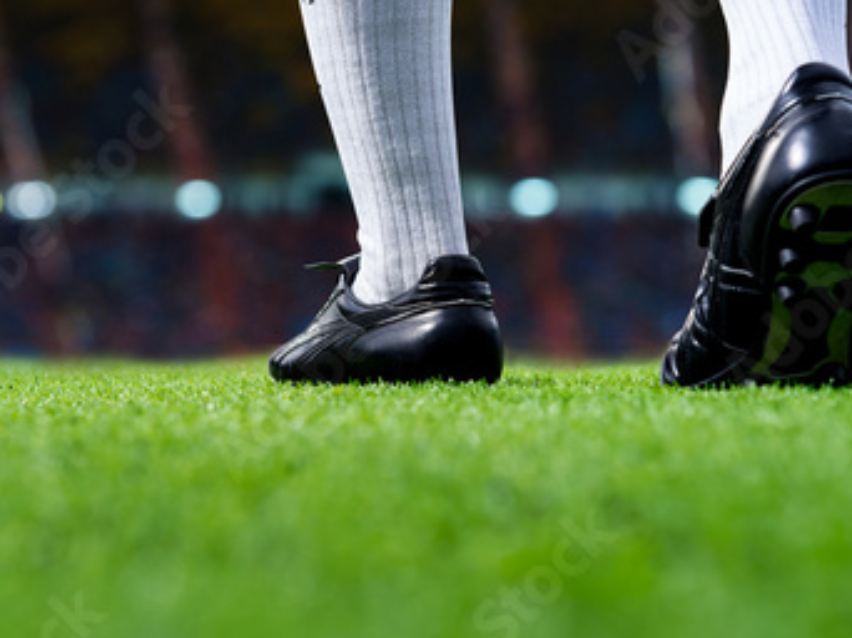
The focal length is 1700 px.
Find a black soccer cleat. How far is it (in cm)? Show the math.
Pixel: (793, 245)
Edge pixels: (746, 382), (850, 80)
Apparent size = √((850 - 746)² + (382 - 80)²) = 319 px
Physical size ≈ 20.0 cm
Depth = focal length × physical size / apparent size = 1700 × 20.0 / 319 = 106.6 cm
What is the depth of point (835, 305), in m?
1.069
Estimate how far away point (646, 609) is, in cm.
60.7
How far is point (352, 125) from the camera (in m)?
1.265
